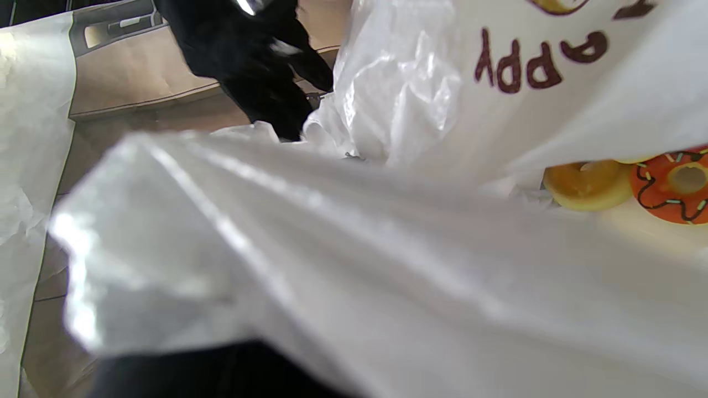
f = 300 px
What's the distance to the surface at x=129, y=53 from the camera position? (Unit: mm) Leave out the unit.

847

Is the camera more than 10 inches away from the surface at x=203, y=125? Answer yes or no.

Yes.

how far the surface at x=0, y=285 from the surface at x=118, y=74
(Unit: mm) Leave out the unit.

599

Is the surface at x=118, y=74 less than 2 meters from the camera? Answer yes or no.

Yes.

